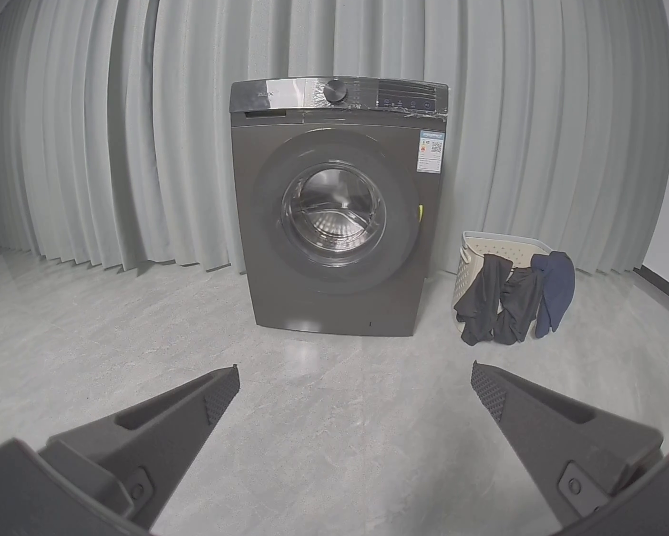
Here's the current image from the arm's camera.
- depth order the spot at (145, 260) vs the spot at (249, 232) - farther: The spot at (145, 260).
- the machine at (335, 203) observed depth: 74 centimetres.
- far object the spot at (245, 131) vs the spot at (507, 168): The spot at (507, 168).
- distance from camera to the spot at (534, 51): 72 centimetres.
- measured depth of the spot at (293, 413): 65 centimetres.
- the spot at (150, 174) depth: 109 centimetres.
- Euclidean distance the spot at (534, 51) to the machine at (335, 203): 131 centimetres.
